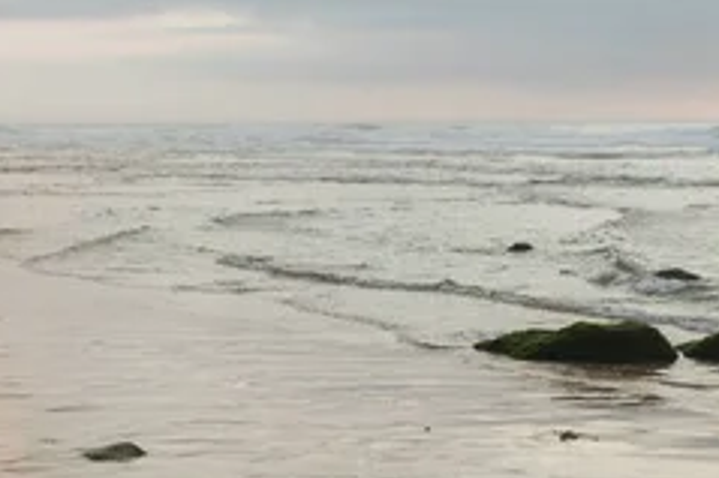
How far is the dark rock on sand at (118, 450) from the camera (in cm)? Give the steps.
Edges: (82, 452), (146, 451)
Physical size ≈ 34.2 cm
Apparent size = √((146 − 82)² + (452 − 451)²) = 64 px
Focal length ≈ 1620 px
Distance = focal length × physical size ÷ apparent size = 1620 × 34.2 ÷ 64 = 865.7 cm
